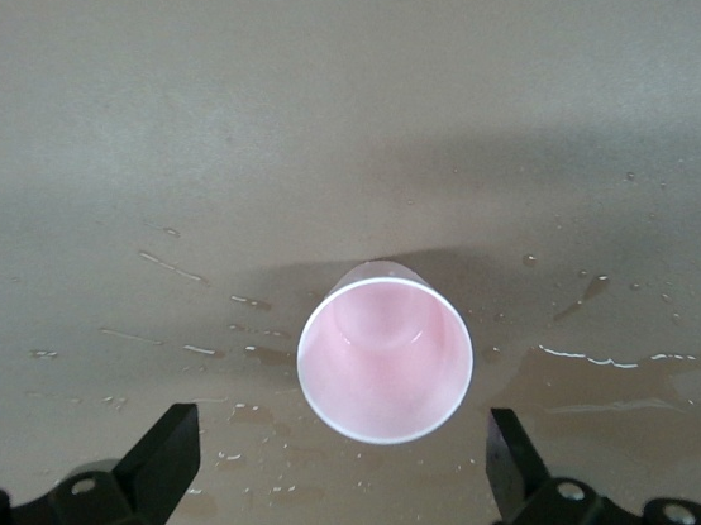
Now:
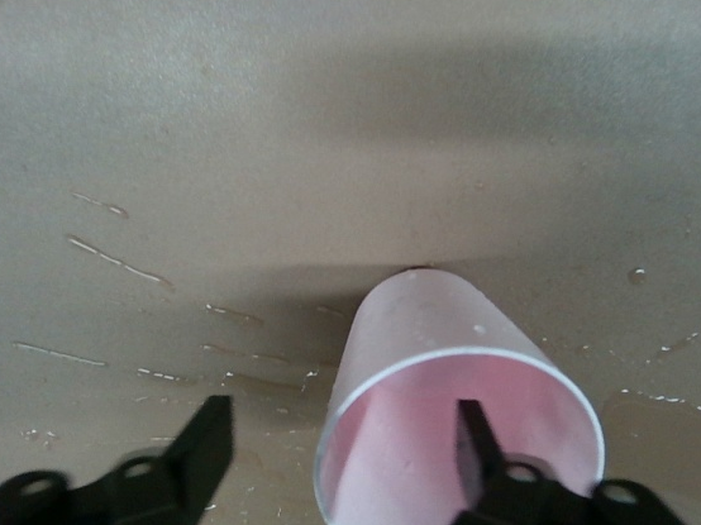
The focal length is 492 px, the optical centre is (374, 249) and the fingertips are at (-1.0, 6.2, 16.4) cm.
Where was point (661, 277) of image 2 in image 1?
[546, 260]
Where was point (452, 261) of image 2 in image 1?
[397, 255]
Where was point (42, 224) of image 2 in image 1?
[123, 244]
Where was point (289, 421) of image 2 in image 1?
[291, 382]
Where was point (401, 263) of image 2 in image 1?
[363, 258]
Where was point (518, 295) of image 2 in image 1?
[446, 277]
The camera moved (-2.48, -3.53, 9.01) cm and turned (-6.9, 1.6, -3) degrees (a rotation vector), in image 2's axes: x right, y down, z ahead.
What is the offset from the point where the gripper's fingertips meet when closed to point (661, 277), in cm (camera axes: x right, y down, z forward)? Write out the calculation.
Same point in image 1: (546, 260)
Lens distortion: small
With the camera's turn undone = (546, 260) rotated by (6.9, -1.6, 3) degrees = (532, 209)
Shift in x = 532 - 661 = -129 px
Pixels from centre = 532 - 374 = 158 px
Depth = (focal length × move right - pixels from centre × move ahead) / shift = (492 × (-2.48) - 158 × 9.01) / (-129) = (-1220.16 - 1423.58) / (-129) = -2643.74 / (-129) = 20.5 cm
Right of the camera = (x - centre x) × depth / focal length = (661 - 374) × 20.5 / 492 = 12.0 cm
Down from the camera = (y - centre y) × depth / focal length = (277 - 249) × 20.5 / 492 = 1.2 cm
Offset = (right, down, depth) - fingertips = (12.0, 1.2, 20.5) - (-1.0, 6.2, 16.4) = (13.0, -5.0, 4.1) cm
Would closing now pinch that exact spot? no
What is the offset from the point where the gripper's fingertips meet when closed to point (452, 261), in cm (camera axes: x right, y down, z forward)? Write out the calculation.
Same point in image 1: (397, 255)
Lens distortion: small
With the camera's turn undone = (397, 255) rotated by (6.9, -1.6, 3) degrees = (385, 196)
Shift in x = 385 - 452 = -67 px
Pixels from centre = 385 - 374 = 11 px
Depth = (focal length × move right - pixels from centre × move ahead) / shift = (492 × (-2.48) - 11 × 9.01) / (-67) = (-1220.16 - 99.11) / (-67) = -1319.27 / (-67) = 19.7 cm
Right of the camera = (x - centre x) × depth / focal length = (452 - 374) × 19.7 / 492 = 3.1 cm
Down from the camera = (y - centre y) × depth / focal length = (261 - 249) × 19.7 / 492 = 0.5 cm
Offset = (right, down, depth) - fingertips = (3.1, 0.5, 19.7) - (-1.0, 6.2, 16.4) = (4.1, -5.7, 3.3) cm
Would closing now pinch that exact spot? no
